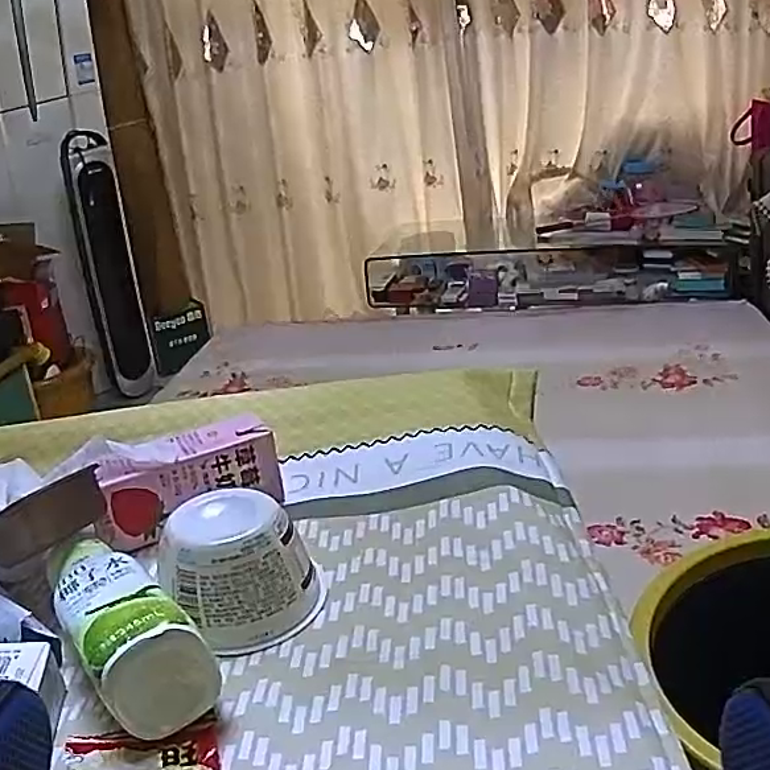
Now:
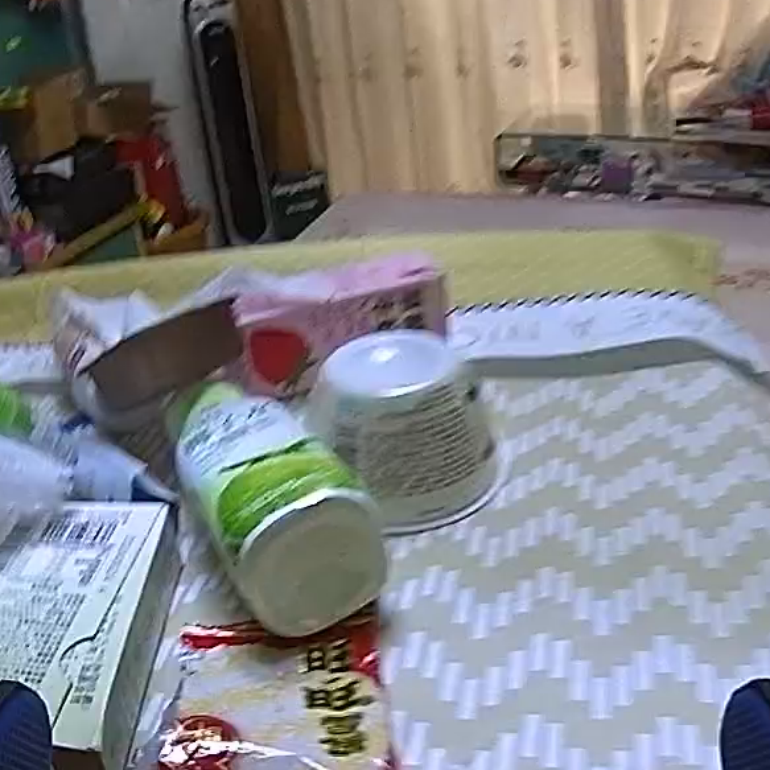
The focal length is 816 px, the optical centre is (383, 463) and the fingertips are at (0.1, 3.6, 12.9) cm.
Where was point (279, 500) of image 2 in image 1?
[129, 634]
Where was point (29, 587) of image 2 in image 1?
out of view
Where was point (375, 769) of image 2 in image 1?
out of view
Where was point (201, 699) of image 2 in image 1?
out of view
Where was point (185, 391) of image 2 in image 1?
[61, 546]
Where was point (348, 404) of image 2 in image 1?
[185, 554]
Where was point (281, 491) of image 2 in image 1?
[131, 628]
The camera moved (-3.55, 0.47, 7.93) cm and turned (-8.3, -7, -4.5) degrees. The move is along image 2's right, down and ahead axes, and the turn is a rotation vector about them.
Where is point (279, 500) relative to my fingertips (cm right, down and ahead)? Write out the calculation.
Match in image 1: (129, 634)
Lens distortion: too large to triangulate
Depth by eye ≈ 26.3 cm
Right of the camera = (x - centre x) * depth / focal length = (279 - 383) * 26.3 / 816 = -3.4 cm
Down from the camera = (y - centre y) * depth / focal length = (500 - 463) * 26.3 / 816 = 1.2 cm
From the fingertips = (right, down, depth) - fingertips = (-3.4, 1.2, 26.3) - (0.1, 3.6, 12.9) = (-3.5, -2.4, 13.4) cm
Is that point where the fingertips would close? no
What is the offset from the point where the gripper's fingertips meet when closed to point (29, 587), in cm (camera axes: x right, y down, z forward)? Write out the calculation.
Match in image 1: out of view, so can't triangulate
Depth by eye ≈ 28.3 cm
Right of the camera ≈ -13.3 cm
Down from the camera ≈ 4.6 cm
From the fingertips = (right, down, depth) - fingertips = (-13.3, 4.6, 28.3) - (0.1, 3.6, 12.9) = (-13.4, 1.0, 15.4) cm
Is that point where the fingertips would close? no
